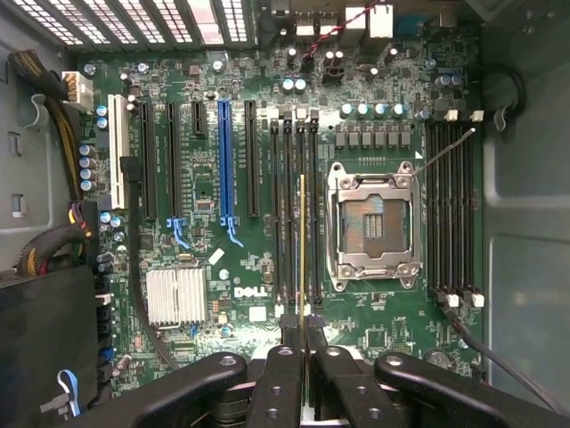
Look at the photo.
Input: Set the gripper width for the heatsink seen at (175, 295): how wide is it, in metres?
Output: 0.044 m
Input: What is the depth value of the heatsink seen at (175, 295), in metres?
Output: 0.276 m
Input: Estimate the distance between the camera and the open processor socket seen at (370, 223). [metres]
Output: 0.282 m
